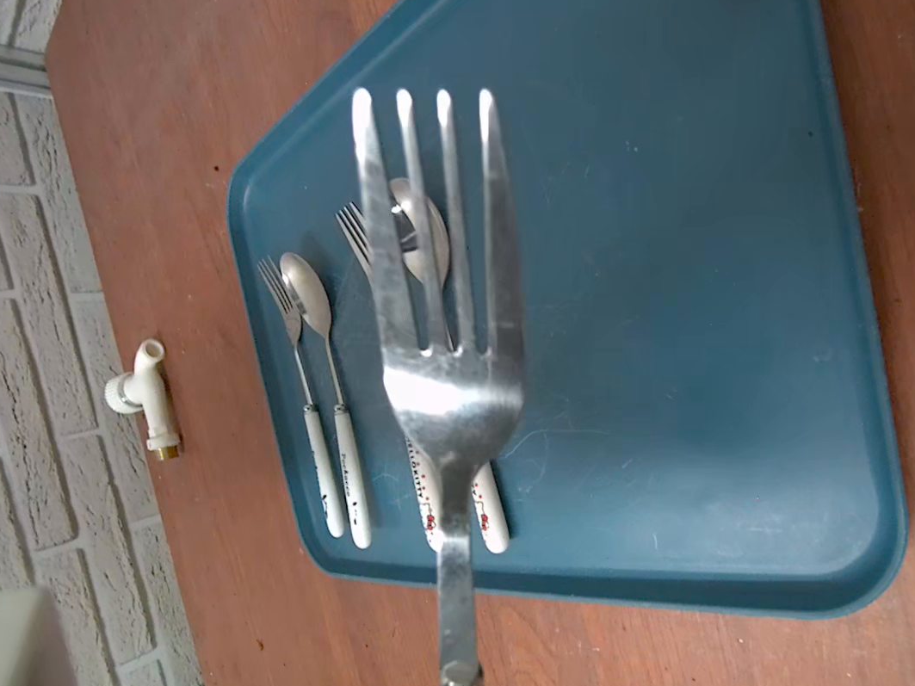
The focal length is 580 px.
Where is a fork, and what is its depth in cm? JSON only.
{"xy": [266, 267], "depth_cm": 39.3}
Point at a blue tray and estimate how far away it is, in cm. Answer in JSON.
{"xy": [701, 464], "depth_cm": 22.1}
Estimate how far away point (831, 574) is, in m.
0.199
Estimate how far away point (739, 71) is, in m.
0.190
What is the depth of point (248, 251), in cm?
41.1
